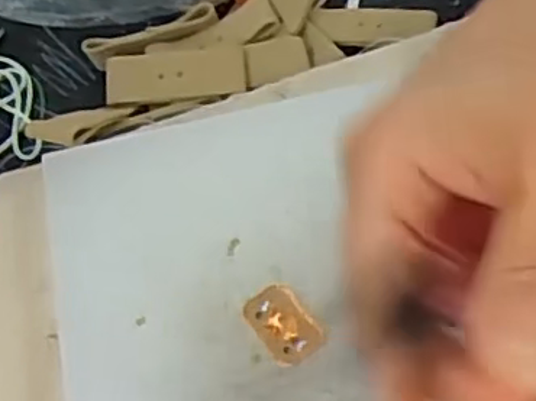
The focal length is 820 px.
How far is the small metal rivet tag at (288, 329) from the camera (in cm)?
27.1
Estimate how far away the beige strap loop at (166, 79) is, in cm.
35.0
